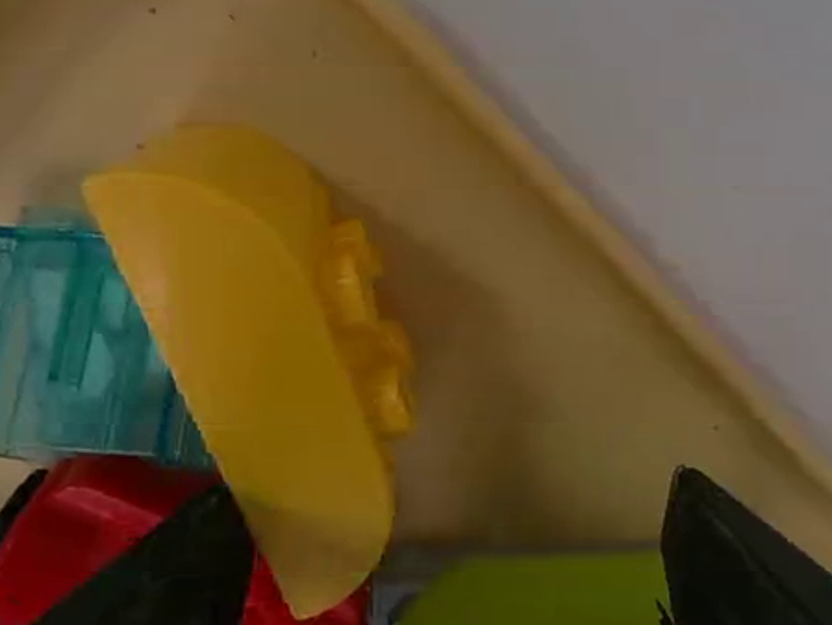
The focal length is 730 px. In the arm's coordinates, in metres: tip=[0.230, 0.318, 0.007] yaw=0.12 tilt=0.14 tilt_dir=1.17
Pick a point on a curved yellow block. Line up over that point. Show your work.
Curved yellow block: pixel (241, 338)
Spot straight below the gripper: (441, 392)
Error right in the image ≈ -0.025 m
Error up in the image ≈ 0.025 m
Image right, in the arm's axes = (cos(yaw), sin(yaw)) = (cos(0.12), sin(0.12)) = (0.993, 0.120)
Image up, in the arm's axes = (-sin(yaw), cos(yaw)) = (-0.120, 0.993)
Move = error right × image right + error up × image up = -0.025 × (0.993, 0.120) + 0.025 × (-0.120, 0.993) = (-0.028, 0.022) m
Target = tip + move = (0.230, 0.318) + (-0.028, 0.022) = (0.202, 0.340) m
Distance to move = √((-0.028)² + 0.022²) = 0.036 m
Lined up before moving (within 0.02 m)? 0.036 ≥ 0.02, so no
